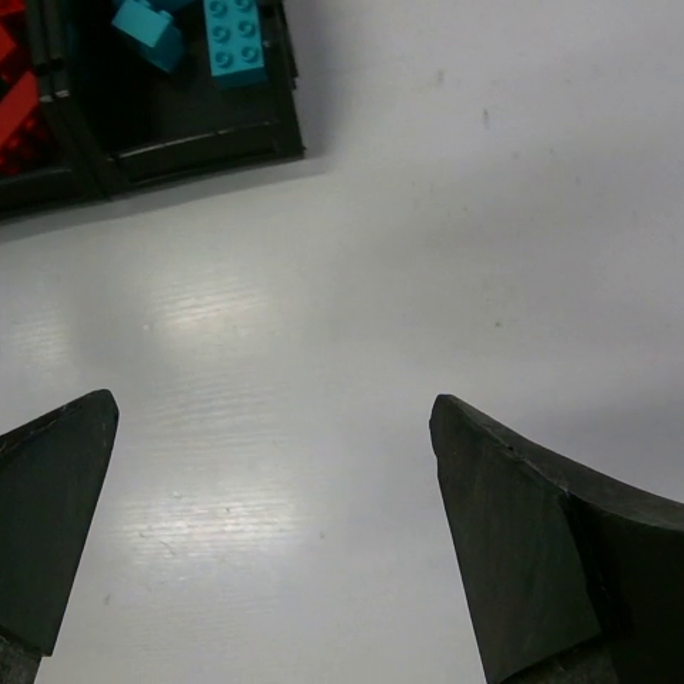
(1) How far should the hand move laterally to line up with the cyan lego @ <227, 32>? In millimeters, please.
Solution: Looks like 35mm left.
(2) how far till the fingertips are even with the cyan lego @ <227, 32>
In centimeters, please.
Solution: 27.1cm along the approach axis.
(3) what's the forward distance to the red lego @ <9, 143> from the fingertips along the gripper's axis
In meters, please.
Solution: Estimated 0.229m.
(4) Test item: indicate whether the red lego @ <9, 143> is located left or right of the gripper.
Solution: Should be left.
